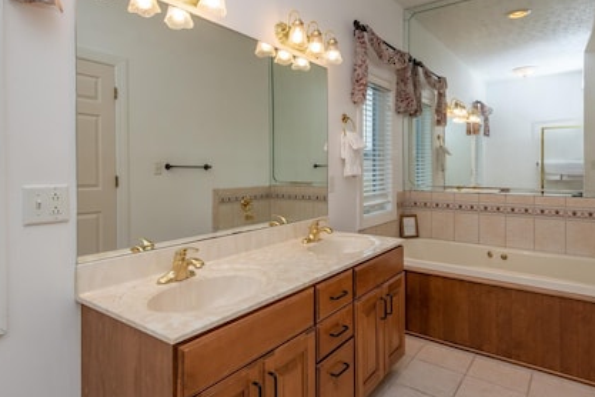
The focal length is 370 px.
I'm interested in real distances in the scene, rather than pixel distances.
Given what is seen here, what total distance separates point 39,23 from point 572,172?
350 cm

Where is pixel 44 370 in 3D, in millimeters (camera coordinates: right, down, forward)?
(-812, 553, 1229)

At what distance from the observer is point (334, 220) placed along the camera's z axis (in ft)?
8.51

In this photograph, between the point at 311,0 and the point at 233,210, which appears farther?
the point at 311,0

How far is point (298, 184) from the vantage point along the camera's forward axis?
2288 millimetres

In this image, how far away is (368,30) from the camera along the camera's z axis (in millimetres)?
2716

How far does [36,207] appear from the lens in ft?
3.89

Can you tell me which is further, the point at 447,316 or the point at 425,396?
the point at 447,316

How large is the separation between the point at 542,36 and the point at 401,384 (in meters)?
3.05

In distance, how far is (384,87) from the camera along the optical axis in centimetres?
316

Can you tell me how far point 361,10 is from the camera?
2.82m

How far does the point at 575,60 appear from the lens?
3.00 metres

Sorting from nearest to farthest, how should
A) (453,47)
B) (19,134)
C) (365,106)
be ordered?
(19,134), (365,106), (453,47)

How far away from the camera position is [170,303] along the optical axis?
4.56 feet

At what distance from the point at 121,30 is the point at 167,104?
12.7 inches

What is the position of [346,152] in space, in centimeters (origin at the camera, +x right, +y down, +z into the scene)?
(35, -33, 261)

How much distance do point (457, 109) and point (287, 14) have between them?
6.97ft

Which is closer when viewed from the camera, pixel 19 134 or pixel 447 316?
pixel 19 134

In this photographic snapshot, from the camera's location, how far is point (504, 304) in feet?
8.02

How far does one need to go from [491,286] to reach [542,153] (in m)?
1.38

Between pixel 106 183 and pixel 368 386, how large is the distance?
5.06ft

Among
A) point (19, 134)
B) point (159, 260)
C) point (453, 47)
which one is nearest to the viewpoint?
point (19, 134)

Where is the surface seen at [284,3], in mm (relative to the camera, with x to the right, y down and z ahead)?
(-70, -1144, 2125)
